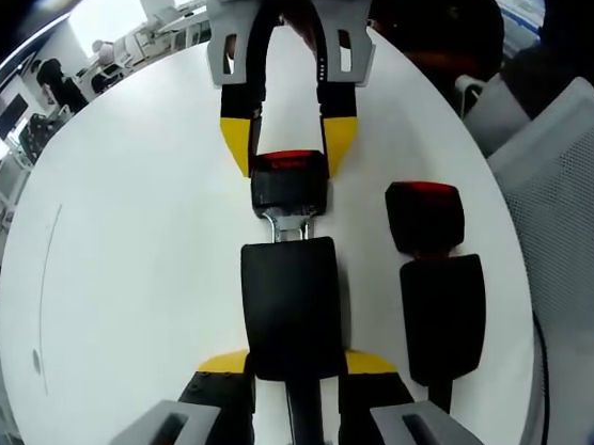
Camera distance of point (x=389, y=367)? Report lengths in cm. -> The distance from the camera to point (x=389, y=367) is 7.4 cm.
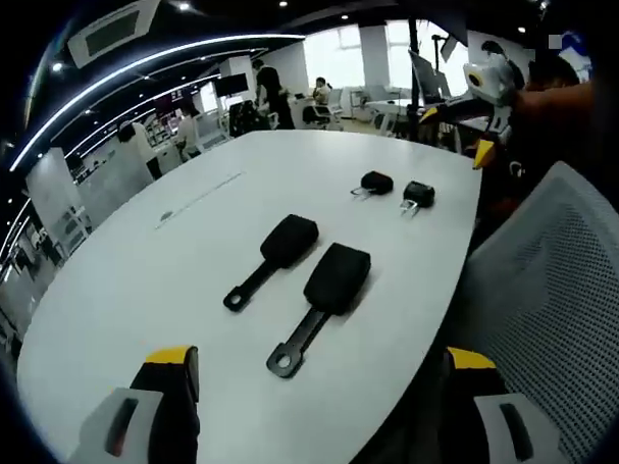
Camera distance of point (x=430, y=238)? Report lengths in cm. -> The distance from the camera to point (x=430, y=238) is 28.5 cm.
